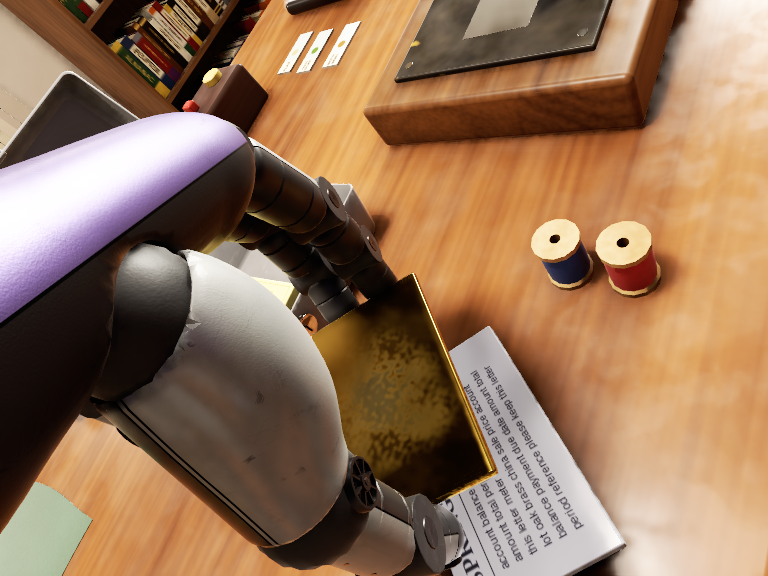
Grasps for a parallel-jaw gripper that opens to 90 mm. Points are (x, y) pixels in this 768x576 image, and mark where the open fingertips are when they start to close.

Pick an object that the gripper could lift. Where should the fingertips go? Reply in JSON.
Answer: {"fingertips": [[610, 310], [655, 232]]}

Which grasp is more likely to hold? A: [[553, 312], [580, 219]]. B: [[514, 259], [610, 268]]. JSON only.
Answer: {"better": "A", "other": "blocked"}

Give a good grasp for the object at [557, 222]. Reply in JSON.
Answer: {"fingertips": [[561, 316], [575, 216]]}

